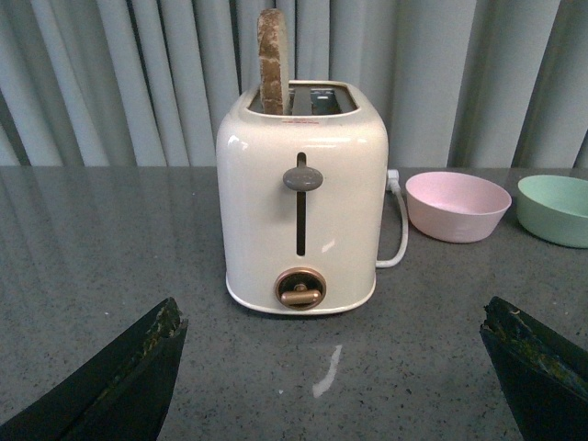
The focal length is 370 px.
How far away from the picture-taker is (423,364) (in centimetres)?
27.0

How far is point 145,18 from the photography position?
1.659 feet

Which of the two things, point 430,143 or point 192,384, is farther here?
point 430,143

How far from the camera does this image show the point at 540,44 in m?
0.51

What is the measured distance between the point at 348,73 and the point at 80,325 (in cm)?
48.0

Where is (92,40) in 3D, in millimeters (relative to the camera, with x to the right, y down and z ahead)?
(-302, -277, 545)

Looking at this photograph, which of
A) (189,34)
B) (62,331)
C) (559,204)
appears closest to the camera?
(62,331)

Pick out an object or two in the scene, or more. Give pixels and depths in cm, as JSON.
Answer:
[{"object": "bread slice", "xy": [272, 60], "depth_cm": 28.7}, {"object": "cream toaster", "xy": [304, 201], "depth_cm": 24.5}]

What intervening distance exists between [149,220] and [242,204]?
25.6 cm

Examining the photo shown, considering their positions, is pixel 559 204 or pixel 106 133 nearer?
pixel 559 204

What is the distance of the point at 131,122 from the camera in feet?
1.94

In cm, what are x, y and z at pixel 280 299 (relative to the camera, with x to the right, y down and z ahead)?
(-1.0, 5.6, 27.9)

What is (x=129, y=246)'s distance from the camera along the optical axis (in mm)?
411

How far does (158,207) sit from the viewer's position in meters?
0.49

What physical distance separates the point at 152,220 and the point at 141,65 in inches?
10.25

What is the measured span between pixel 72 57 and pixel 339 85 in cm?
42.5

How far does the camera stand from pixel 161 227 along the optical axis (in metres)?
0.45

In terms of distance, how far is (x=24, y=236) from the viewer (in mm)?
430
